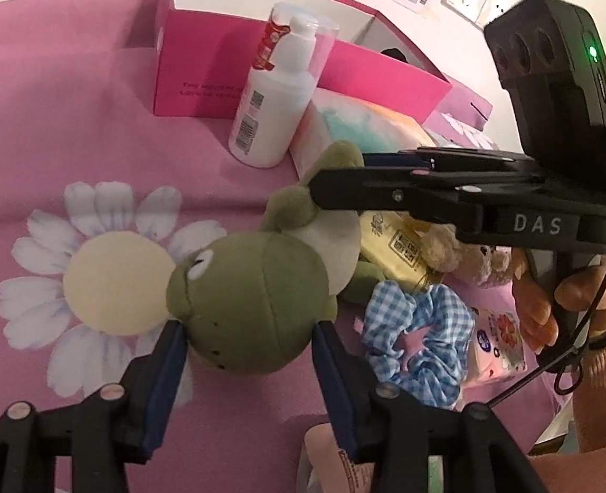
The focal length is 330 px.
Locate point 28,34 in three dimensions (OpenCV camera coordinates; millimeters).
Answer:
(-298, -250, 207)

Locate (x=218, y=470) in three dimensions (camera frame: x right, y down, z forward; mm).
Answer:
(-33, 99, 115)

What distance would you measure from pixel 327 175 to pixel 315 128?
0.299ft

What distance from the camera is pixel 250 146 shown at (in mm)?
216

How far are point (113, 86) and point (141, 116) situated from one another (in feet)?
0.183

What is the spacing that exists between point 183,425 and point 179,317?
0.176 ft

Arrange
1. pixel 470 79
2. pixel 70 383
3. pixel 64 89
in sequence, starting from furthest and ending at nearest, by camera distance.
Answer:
pixel 470 79
pixel 64 89
pixel 70 383

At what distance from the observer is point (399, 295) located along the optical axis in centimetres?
16.3

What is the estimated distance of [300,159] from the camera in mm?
231

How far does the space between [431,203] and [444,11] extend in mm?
502

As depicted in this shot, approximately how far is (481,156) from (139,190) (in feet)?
0.635

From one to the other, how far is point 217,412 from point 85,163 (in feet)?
0.560

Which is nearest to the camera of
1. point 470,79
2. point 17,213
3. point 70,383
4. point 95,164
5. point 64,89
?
point 70,383

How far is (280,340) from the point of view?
111 millimetres

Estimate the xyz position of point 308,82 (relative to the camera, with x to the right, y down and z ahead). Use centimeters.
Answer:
(0.7, -10.3, 18.7)

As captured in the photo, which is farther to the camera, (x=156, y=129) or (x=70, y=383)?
(x=156, y=129)

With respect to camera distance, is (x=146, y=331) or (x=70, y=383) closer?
(x=70, y=383)

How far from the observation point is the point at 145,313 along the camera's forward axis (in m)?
0.140

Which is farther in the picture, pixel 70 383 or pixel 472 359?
pixel 472 359

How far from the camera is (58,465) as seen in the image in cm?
8.3

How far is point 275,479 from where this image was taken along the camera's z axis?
0.399ft

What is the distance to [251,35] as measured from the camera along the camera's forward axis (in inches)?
7.35

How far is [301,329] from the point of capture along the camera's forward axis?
4.59 inches
